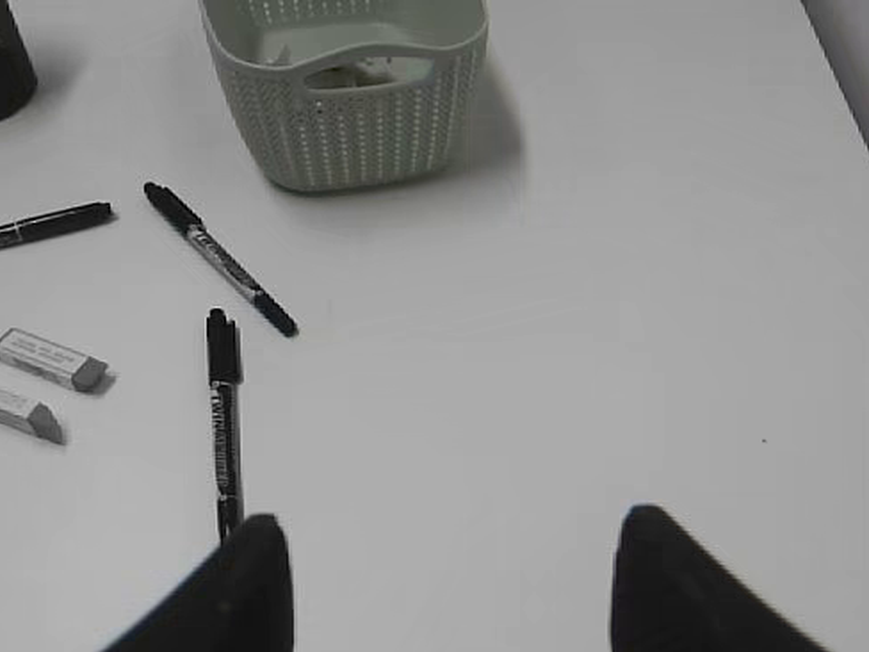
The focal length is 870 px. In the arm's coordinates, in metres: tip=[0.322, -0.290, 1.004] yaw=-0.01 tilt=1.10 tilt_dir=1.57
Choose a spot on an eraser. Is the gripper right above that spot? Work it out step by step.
Eraser: at (18, 410)
Going straight down, the gripper lands: below the picture
Error right in the picture ≈ -0.194 m
Error up in the picture ≈ 0.189 m
Picture right, in the arm's axes = (cos(yaw), sin(yaw)) = (cos(-0.01), sin(-0.01)) = (1.000, -0.010)
Picture up, in the arm's axes = (-sin(yaw), cos(yaw)) = (0.010, 1.000)
Move = error right · picture right + error up · picture up = -0.194 · (1.000, -0.010) + 0.189 · (0.010, 1.000) = (-0.192, 0.191) m
Goal = tip + move = (0.322, -0.290) + (-0.192, 0.191) = (0.130, -0.099) m
Length of the move = √((-0.192)² + 0.191²) = 0.271 m
Lined up (within 0.02 m)? 0.271 ≥ 0.02, so no
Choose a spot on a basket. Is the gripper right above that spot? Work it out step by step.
Basket: at (346, 89)
Going straight down, the gripper lands: below the picture
Error right in the picture ≈ -0.053 m
Error up in the picture ≈ 0.350 m
Picture right, in the arm's axes = (cos(yaw), sin(yaw)) = (cos(-0.01), sin(-0.01)) = (1.000, -0.010)
Picture up, in the arm's axes = (-sin(yaw), cos(yaw)) = (0.010, 1.000)
Move = error right · picture right + error up · picture up = -0.053 · (1.000, -0.010) + 0.350 · (0.010, 1.000) = (-0.050, 0.351) m
Goal = tip + move = (0.322, -0.290) + (-0.050, 0.351) = (0.272, 0.061) m
Length of the move = √((-0.050)² + 0.351²) = 0.355 m
Lined up (within 0.02 m)? 0.355 ≥ 0.02, so no
